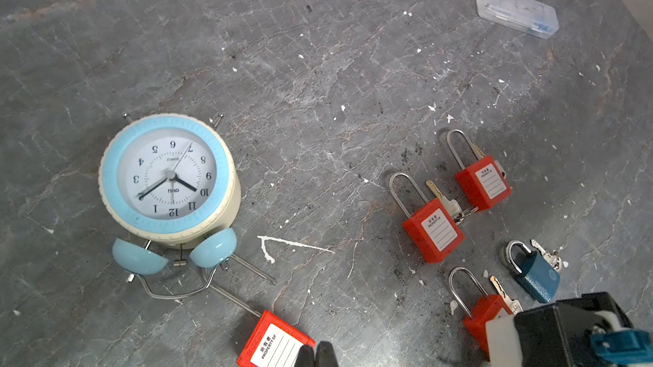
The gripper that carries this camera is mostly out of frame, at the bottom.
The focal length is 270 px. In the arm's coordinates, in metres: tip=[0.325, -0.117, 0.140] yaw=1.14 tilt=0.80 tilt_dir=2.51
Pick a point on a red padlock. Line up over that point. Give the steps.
Red padlock: pixel (274, 352)
Where the gripper would land: (282, 332)
Offset right in the picture ≈ -0.005 m
Offset up in the picture ≈ -0.012 m
Picture right, in the arm's axes = (cos(yaw), sin(yaw)) = (cos(1.14), sin(1.14)) = (0.418, 0.909)
Picture up, in the arm's axes = (-sin(yaw), cos(yaw)) = (-0.909, 0.418)
Move = offset right · picture right + offset up · picture up = -0.005 · (0.418, 0.909) + (-0.012) · (-0.909, 0.418) = (0.009, -0.010) m
New position = tip + move = (0.325, -0.117) + (0.009, -0.010) = (0.334, -0.127) m
Distance to move = √(0.009² + (-0.010)²) = 0.013 m
Lined up before the move (within 0.02 m)? 0.013 < 0.02, so yes
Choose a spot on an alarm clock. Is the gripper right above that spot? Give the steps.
Alarm clock: pixel (169, 180)
Where the gripper would land: (282, 332)
Offset right in the picture ≈ -0.082 m
Offset up in the picture ≈ 0.092 m
Picture right, in the arm's axes = (cos(yaw), sin(yaw)) = (cos(1.14), sin(1.14)) = (0.418, 0.909)
Picture up, in the arm's axes = (-sin(yaw), cos(yaw)) = (-0.909, 0.418)
Move = offset right · picture right + offset up · picture up = -0.082 · (0.418, 0.909) + 0.092 · (-0.909, 0.418) = (-0.118, -0.036) m
New position = tip + move = (0.325, -0.117) + (-0.118, -0.036) = (0.207, -0.153) m
Distance to move = √((-0.118)² + (-0.036)²) = 0.123 m
Lined up (within 0.02 m)? 0.123 ≥ 0.02, so no
